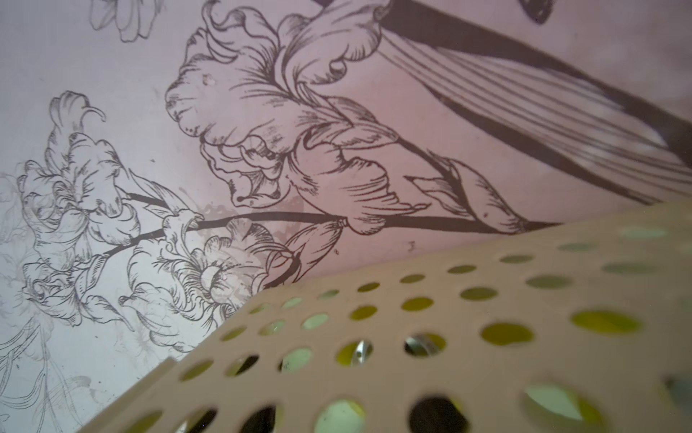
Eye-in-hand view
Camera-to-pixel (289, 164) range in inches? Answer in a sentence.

It's 4.0in away.

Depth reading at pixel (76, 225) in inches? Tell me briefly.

5.4in or so.

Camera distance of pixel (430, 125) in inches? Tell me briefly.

3.4in, roughly.

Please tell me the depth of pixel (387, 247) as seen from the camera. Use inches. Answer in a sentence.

It's roughly 3.9in from the lens.

